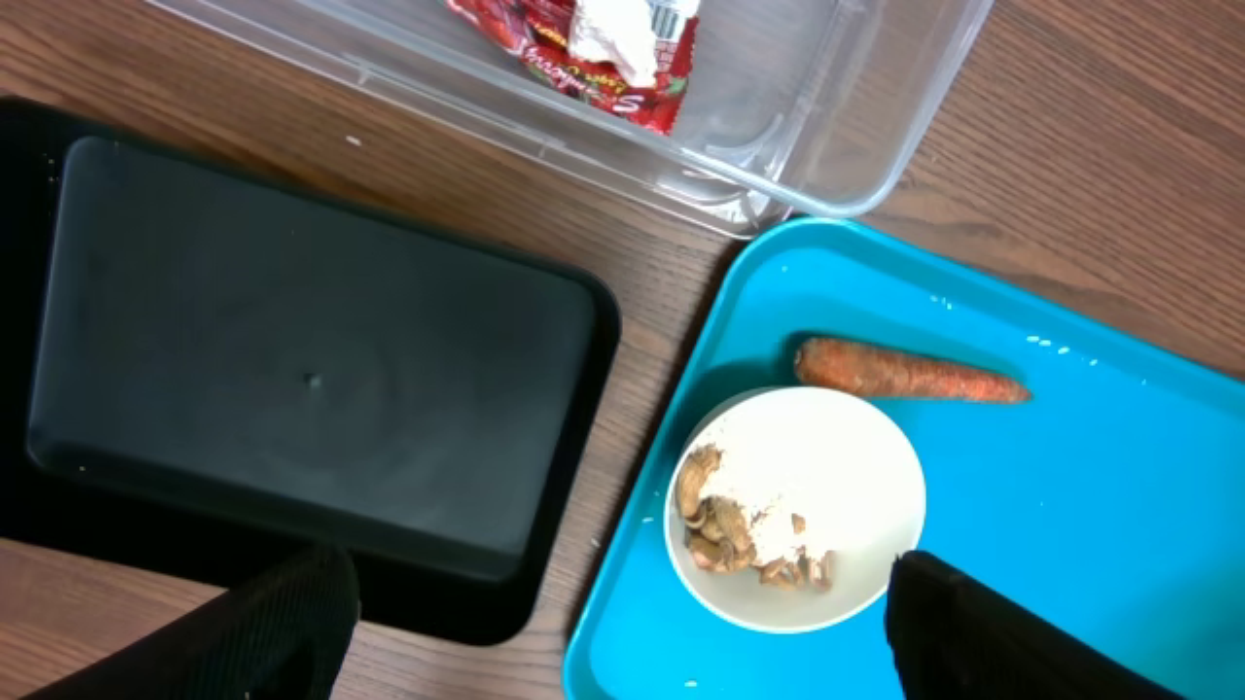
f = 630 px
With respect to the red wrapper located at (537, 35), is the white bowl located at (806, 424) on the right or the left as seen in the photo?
right
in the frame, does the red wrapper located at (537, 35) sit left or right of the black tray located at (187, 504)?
right
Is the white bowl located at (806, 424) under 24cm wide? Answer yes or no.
Yes
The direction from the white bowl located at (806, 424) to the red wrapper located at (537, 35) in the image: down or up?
up
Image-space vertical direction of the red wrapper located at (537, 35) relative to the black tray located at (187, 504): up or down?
up
